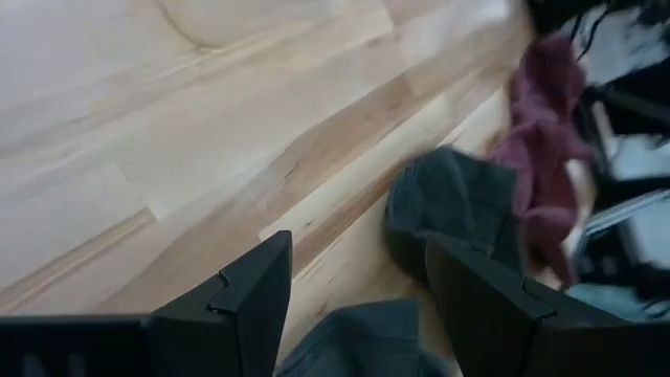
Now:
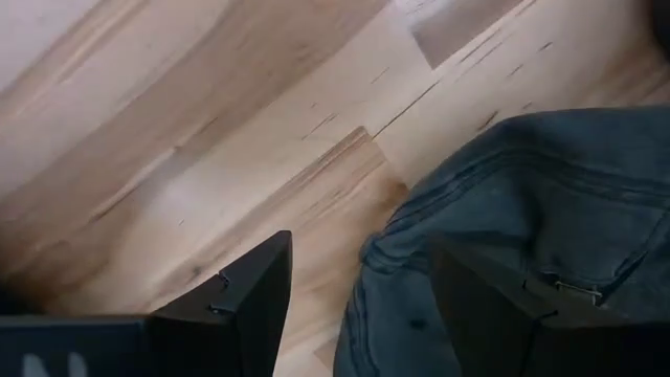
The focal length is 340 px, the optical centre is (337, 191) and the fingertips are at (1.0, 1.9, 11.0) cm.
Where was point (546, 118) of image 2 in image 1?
[356, 309]
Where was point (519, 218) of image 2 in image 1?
[350, 373]
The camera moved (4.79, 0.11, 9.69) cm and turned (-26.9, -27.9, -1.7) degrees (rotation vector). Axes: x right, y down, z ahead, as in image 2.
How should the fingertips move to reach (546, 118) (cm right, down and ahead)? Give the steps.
Match in image 1: (356, 309)
Lens distortion: small, but the shift is too small to rely on once the turn is undone
Depth by eye ≈ 13.9 cm
Right of the camera ≈ 8.7 cm
Down from the camera ≈ -3.0 cm
From the fingertips = (right, down, depth) - fingertips = (8.7, -3.0, 13.9) - (1.0, 1.9, 11.0) = (7.7, -4.9, 2.9) cm
If I closed now, would that point be between the fingertips? no
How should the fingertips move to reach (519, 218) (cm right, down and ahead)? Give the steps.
Match in image 1: (350, 373)
Lens distortion: small, but the shift is too small to rely on once the turn is undone
Depth by eye ≈ 16.0 cm
Right of the camera = (x - centre x) * depth / focal length = (519 - 337) * 16.0 / 340 = 8.6 cm
Down from the camera = (y - centre y) * depth / focal length = (218 - 191) * 16.0 / 340 = 1.3 cm
From the fingertips = (right, down, depth) - fingertips = (8.6, 1.3, 16.0) - (1.0, 1.9, 11.0) = (7.6, -0.6, 5.0) cm
If I closed now, would that point be between the fingertips? no
